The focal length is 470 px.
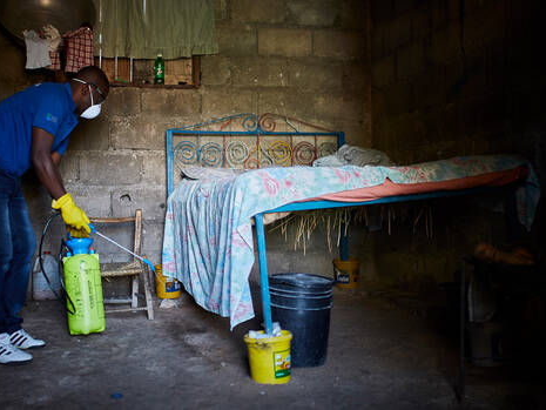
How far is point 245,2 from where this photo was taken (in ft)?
13.9

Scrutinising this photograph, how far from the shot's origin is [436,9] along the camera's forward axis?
12.2 feet

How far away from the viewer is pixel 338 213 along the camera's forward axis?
161 inches

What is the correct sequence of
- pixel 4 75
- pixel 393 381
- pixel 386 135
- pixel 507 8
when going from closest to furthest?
pixel 393 381
pixel 507 8
pixel 4 75
pixel 386 135

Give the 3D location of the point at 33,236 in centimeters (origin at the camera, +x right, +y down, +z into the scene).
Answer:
(-142, 19, 271)

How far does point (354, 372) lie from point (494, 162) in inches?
57.3

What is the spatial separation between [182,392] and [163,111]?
268 cm

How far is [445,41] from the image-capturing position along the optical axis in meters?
3.62

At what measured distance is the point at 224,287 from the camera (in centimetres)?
234

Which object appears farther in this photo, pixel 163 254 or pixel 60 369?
pixel 163 254

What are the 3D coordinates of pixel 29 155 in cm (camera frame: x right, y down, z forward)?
(-135, -27, 253)

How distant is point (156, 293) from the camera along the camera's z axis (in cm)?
391

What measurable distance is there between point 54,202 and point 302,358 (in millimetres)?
1588

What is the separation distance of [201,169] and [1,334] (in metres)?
1.95

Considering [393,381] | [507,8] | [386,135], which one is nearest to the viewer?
[393,381]

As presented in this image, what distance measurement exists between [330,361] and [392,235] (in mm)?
2129

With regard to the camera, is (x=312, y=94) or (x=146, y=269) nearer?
(x=146, y=269)

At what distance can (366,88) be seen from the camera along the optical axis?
15.1 ft

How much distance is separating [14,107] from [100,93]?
498 mm

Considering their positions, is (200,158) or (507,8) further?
(200,158)

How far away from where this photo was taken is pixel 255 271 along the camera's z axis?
14.4ft

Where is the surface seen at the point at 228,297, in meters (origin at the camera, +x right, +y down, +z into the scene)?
(-0.22, 0.46, 2.32)

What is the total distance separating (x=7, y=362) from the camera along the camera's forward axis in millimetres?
2290
